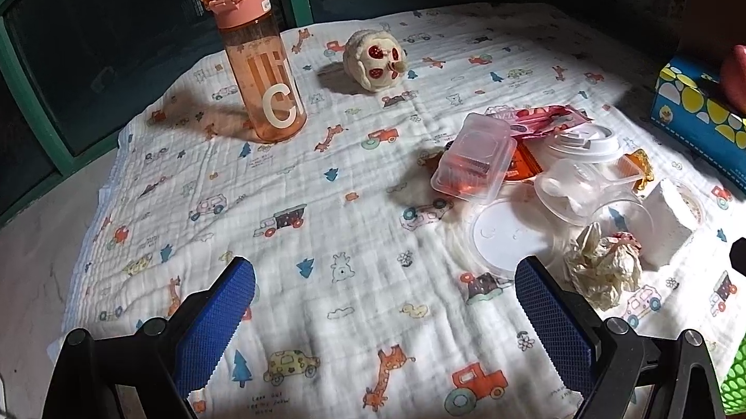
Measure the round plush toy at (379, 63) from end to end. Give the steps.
Actual span: about 9.2 cm
Edge pixels: (350, 37), (398, 80)
Span in the image = sqrt((398 - 350)^2 + (80 - 37)^2) = 64 px
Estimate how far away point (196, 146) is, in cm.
42.3
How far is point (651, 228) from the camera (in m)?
0.198
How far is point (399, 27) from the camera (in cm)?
60.3
